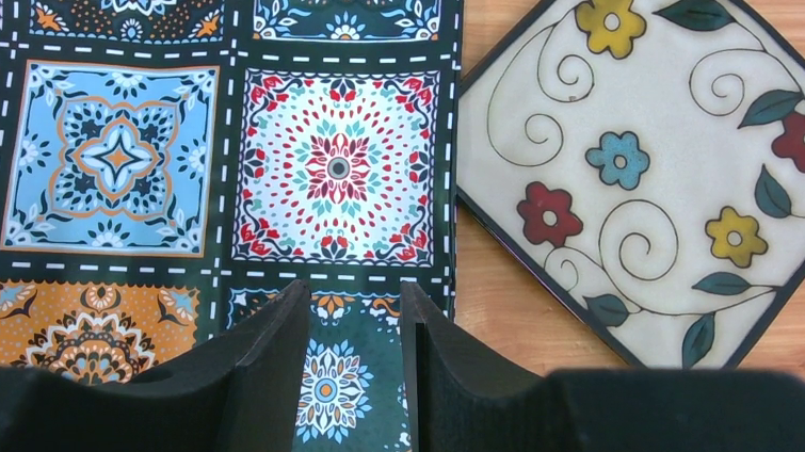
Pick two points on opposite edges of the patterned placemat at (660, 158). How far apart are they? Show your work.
Physical size: about 21.2 cm
Edge pixels: (520, 23), (795, 289)
Size in the image = sqrt((795 - 520)^2 + (289 - 23)^2) = 383 px
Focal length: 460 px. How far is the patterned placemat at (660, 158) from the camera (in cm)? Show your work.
Depth = focal length * physical size / size in the image = 460 * 21.2 / 383 = 25.5 cm
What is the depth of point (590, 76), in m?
0.266
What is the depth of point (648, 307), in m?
0.251
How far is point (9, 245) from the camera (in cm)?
23.1
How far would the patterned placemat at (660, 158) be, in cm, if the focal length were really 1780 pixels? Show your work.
Depth = focal length * physical size / size in the image = 1780 * 21.2 / 383 = 98.5 cm
